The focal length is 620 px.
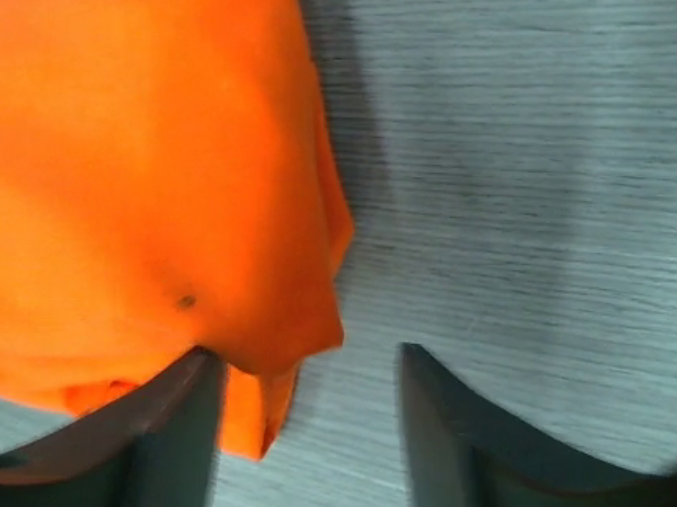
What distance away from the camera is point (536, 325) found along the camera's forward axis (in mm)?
168

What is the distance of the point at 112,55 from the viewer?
13.0 cm

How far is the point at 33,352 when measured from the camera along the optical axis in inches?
5.76

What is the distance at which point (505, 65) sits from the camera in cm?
15.7

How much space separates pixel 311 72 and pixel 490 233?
0.063 metres

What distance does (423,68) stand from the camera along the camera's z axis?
0.165 meters

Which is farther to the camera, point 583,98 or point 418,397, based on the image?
point 583,98

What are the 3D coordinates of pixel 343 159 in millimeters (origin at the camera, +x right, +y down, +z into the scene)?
(1, -27, 179)

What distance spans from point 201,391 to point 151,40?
7.3cm

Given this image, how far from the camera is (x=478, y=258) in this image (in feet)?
0.557

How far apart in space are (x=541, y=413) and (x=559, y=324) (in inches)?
1.07

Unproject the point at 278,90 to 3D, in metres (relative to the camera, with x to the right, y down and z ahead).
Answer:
(-0.013, -0.035, 0.135)

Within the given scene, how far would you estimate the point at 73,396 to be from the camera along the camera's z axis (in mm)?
176

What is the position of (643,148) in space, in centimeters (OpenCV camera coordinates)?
(7.2, -2.5, 14.9)

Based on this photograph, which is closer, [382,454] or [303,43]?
[303,43]

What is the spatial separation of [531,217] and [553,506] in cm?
12.0

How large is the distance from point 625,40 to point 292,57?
0.253 feet

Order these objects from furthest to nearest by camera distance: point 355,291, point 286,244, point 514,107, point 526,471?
1. point 355,291
2. point 514,107
3. point 286,244
4. point 526,471

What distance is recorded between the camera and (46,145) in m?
0.135

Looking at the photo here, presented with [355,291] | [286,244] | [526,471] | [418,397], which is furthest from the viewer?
[355,291]

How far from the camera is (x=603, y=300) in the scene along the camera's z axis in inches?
6.28

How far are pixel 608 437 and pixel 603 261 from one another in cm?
4.9

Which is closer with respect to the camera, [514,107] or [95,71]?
[95,71]
